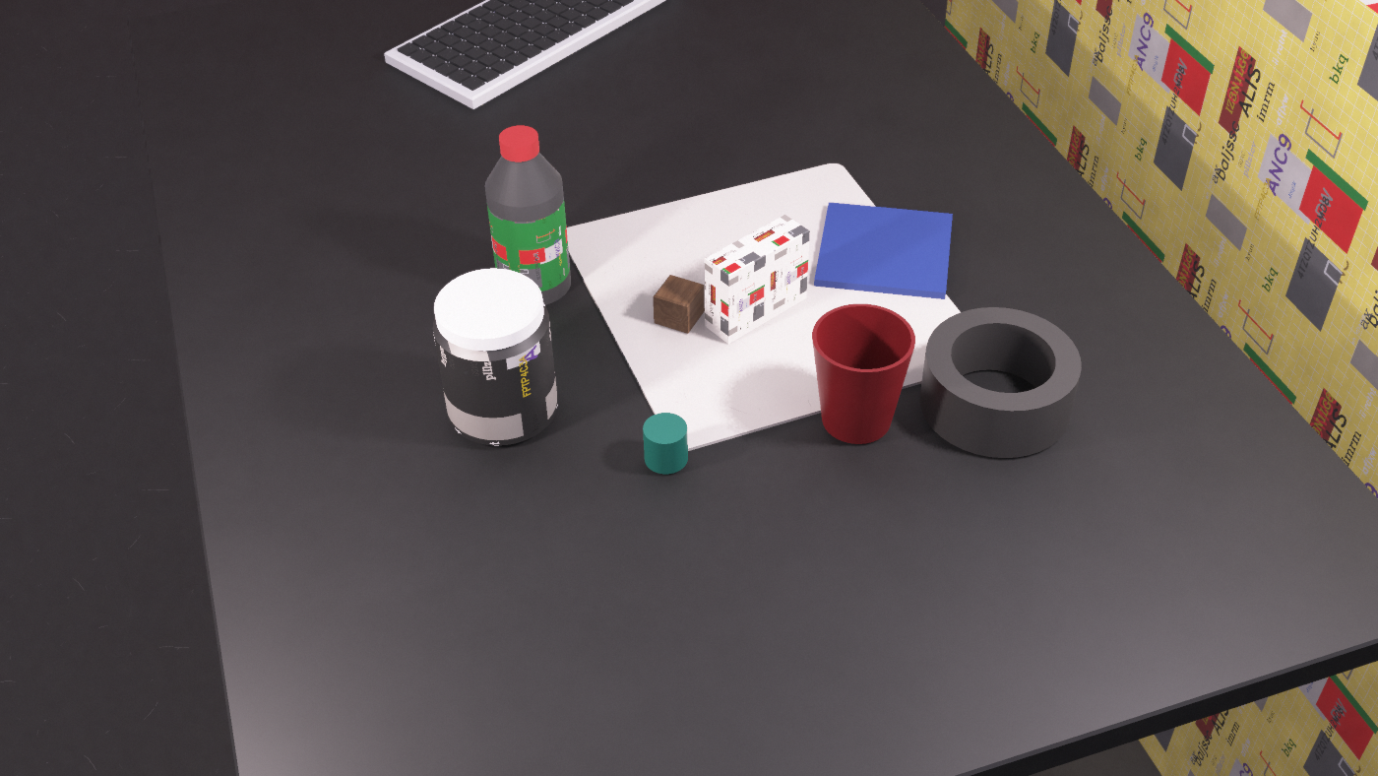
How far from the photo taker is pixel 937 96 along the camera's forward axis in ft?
4.745

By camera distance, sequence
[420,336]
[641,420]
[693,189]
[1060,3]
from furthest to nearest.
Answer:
[1060,3]
[693,189]
[420,336]
[641,420]

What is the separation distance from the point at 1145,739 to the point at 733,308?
1030mm

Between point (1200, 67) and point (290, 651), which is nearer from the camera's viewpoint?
point (290, 651)

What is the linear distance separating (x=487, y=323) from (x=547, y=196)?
6.29 inches

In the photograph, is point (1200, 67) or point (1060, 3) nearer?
point (1200, 67)

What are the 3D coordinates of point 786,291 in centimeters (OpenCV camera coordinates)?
(7.8, -7.8, 120.1)

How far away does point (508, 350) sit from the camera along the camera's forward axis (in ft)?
3.445

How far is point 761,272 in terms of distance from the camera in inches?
45.84

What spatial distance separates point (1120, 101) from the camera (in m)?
1.595

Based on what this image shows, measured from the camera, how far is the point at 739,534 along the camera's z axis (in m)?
1.048

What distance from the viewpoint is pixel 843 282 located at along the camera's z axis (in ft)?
4.036

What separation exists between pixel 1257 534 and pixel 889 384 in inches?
10.78

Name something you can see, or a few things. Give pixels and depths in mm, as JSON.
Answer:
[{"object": "jar", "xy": [495, 356], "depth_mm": 1048}, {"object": "cylinder", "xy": [665, 443], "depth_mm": 1066}]

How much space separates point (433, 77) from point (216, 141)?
8.41 inches

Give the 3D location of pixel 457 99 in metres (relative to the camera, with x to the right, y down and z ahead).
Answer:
(-0.223, -0.277, 1.448)

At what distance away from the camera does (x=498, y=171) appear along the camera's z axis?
1162mm

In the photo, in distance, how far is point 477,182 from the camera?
1.354 metres
